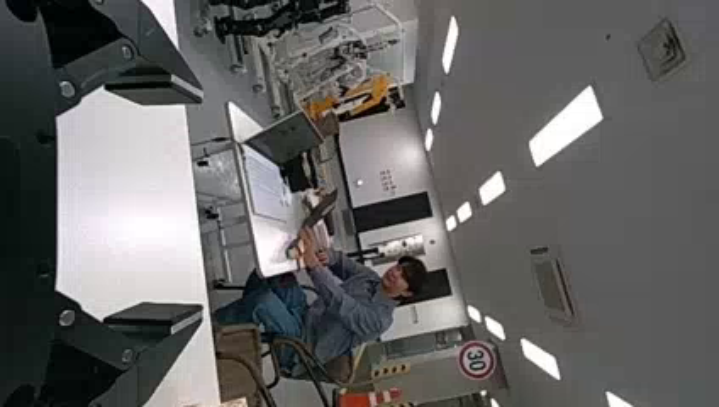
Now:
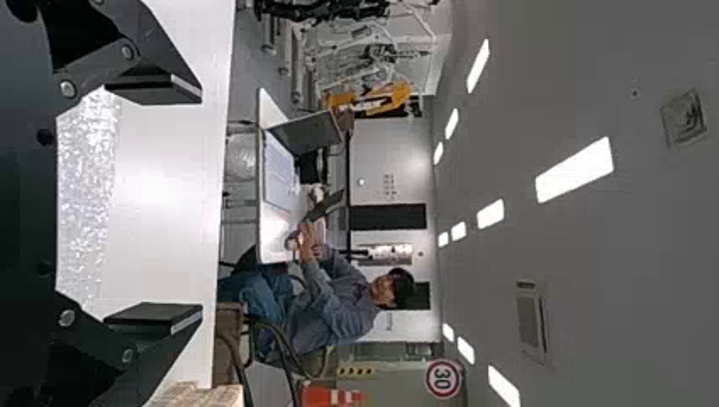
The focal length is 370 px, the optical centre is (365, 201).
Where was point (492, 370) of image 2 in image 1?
[525, 342]
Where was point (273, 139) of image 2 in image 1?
[252, 151]
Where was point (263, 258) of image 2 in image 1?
[265, 271]
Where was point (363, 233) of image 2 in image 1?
[371, 232]
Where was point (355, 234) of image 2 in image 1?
[363, 236]
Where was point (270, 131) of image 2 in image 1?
[247, 143]
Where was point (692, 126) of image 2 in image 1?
[673, 56]
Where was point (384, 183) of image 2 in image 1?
[382, 180]
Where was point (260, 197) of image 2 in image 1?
[249, 210]
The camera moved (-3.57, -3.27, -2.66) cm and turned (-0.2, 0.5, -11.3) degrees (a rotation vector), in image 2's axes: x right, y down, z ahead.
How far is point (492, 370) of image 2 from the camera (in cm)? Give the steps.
Match in image 1: (525, 342)
Lens distortion: small
With the camera's turn undone = (525, 342) rotated by (0.2, -0.5, 11.3) degrees = (491, 368)
Parallax in y = 368 - 370 = -2 px, too small to triangulate
Depth ~ 548.9 cm
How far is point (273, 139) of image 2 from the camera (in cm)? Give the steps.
Match in image 1: (252, 151)
Lens distortion: small
With the camera's turn undone = (252, 151) rotated by (0.2, -0.5, 11.3) degrees = (261, 128)
Parallax in x = 261 - 273 = -12 px
Pixels from centre = 261 - 365 = -104 px
Depth = (focal length * move right - pixels from centre * move ahead) / parallax = (370 * (-3.57) - (-104) * (-2.66)) / (-12) = (-1320.9 - 276.64) / (-12) = -1597.54 / (-12) = 133.1 cm
